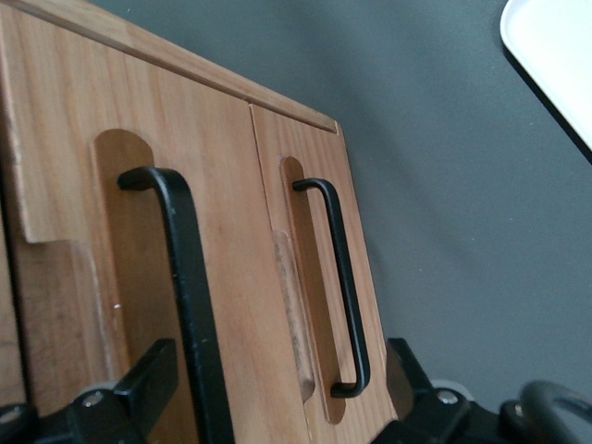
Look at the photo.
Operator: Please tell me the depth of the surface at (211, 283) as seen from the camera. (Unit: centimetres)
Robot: 18.3 cm
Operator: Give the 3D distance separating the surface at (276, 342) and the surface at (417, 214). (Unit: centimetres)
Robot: 21.2 cm
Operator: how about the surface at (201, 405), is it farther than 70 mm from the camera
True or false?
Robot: true
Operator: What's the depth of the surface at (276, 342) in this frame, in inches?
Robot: 8.7 in
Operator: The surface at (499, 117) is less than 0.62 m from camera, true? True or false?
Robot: true
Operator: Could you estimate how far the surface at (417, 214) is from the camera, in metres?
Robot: 0.363 m
